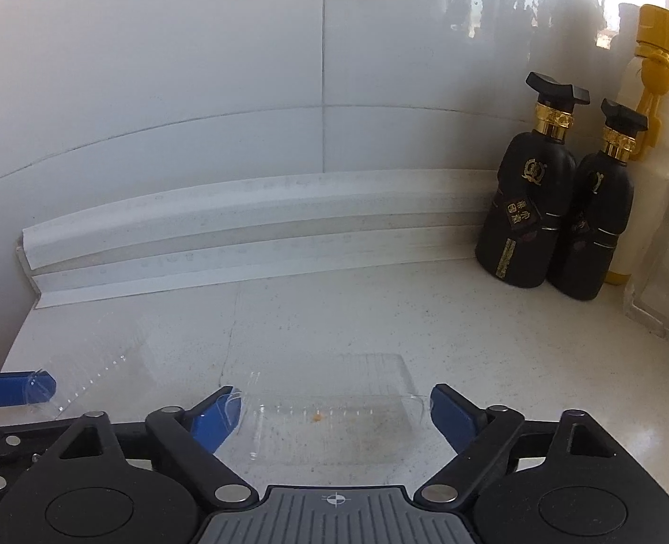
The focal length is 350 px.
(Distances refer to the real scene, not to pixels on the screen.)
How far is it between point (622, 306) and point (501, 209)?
0.484ft

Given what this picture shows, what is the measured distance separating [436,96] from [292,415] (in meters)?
0.24

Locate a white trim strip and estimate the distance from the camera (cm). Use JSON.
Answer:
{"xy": [243, 225], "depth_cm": 26.6}

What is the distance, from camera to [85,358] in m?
0.19

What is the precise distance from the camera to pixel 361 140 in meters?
0.26

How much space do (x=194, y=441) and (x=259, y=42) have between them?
0.762ft

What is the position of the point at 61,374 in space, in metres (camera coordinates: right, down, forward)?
(-0.188, 0.064, 0.181)

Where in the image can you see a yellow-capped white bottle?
[654,121]

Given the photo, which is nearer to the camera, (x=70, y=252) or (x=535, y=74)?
(x=535, y=74)

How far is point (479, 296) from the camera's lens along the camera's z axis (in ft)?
0.81

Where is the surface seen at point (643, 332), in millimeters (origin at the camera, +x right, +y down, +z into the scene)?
(260, 42, 210)

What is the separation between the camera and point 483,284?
0.840ft

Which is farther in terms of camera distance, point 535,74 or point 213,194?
point 213,194

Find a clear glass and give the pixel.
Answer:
[668,281]

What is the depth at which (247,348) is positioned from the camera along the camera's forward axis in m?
0.21

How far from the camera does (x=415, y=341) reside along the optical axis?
0.694 ft

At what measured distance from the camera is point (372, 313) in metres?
0.23

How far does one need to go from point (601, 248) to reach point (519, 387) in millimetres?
136

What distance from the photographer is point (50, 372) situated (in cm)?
18.1

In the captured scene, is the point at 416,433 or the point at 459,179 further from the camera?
the point at 459,179
